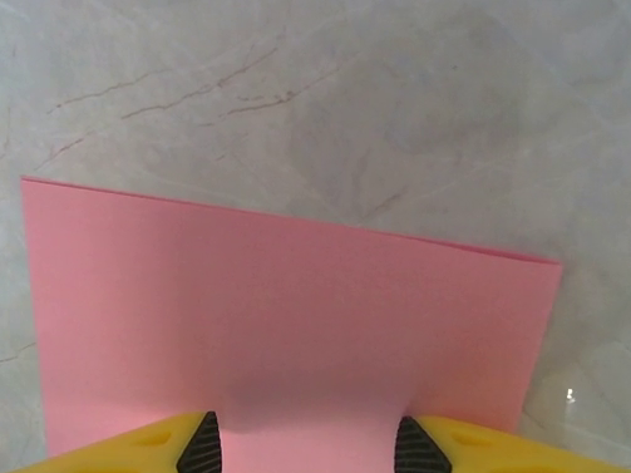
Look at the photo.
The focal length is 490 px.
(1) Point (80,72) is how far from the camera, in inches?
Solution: I'd estimate 3.2 in.
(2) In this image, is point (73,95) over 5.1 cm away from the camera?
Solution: Yes.
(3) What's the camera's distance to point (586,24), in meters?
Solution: It's roughly 0.067 m from the lens.
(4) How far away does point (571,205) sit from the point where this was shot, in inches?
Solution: 2.9 in.
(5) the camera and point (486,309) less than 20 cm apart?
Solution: Yes.
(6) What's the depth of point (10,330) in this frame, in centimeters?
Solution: 10.1 cm, roughly.
